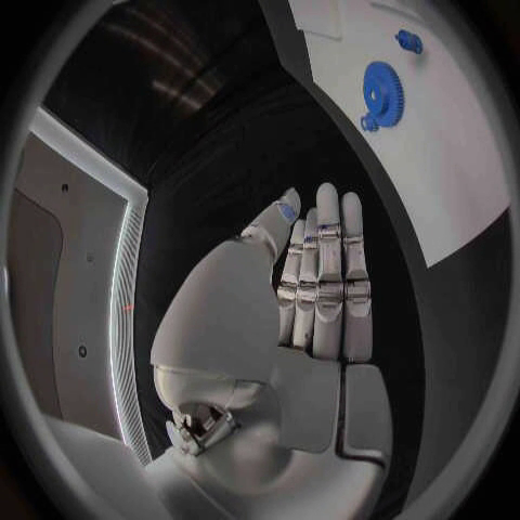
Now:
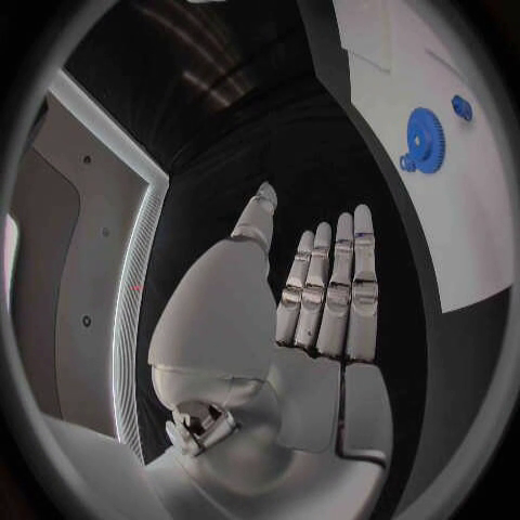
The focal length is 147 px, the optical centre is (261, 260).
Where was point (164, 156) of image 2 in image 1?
[140, 170]
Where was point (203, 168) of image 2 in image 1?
[180, 176]
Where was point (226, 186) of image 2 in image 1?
[204, 190]
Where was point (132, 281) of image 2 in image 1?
[122, 300]
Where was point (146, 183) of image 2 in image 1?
[125, 200]
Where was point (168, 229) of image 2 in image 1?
[151, 242]
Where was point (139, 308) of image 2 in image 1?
[132, 328]
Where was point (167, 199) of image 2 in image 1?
[148, 213]
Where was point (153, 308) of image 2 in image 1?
[146, 321]
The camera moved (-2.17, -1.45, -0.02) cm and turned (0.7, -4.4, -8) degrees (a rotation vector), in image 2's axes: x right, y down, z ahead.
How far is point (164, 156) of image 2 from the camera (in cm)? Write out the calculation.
Match in image 1: (140, 170)
Lens distortion: too large to triangulate
Estimated depth ≈ 131.0 cm
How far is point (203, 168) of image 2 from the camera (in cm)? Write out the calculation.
Match in image 1: (180, 176)
Lens distortion: too large to triangulate
Estimated depth ≈ 120.6 cm
